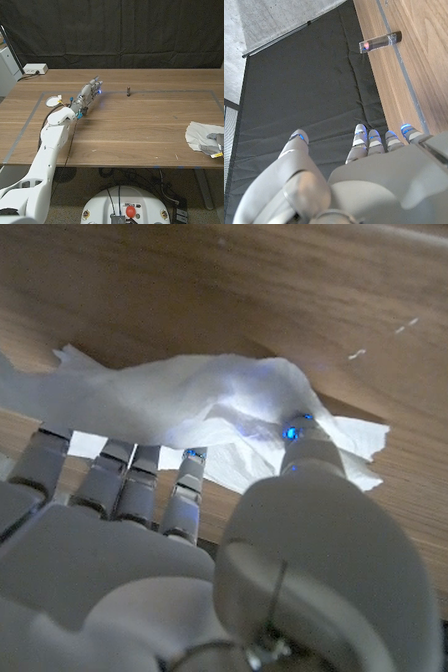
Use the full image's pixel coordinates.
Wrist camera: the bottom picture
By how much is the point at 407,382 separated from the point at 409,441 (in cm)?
3.3

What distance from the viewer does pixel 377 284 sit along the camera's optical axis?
7.4cm

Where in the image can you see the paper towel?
(188, 404)

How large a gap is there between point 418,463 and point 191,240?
124 mm

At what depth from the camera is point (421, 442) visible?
122 mm

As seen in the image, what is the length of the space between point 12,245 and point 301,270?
0.299ft

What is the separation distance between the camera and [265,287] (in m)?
0.08

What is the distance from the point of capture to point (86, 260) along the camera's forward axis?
8.2 cm

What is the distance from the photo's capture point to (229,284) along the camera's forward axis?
81mm

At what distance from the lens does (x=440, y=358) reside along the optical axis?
3.49 inches

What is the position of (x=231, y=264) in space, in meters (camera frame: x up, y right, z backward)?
(0.045, 0.001, -0.076)

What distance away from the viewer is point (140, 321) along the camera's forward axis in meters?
0.10

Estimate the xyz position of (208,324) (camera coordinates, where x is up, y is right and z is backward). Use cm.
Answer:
(3.8, -0.6, -9.3)

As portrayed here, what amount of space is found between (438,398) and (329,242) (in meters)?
0.06

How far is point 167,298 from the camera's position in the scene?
3.45 inches
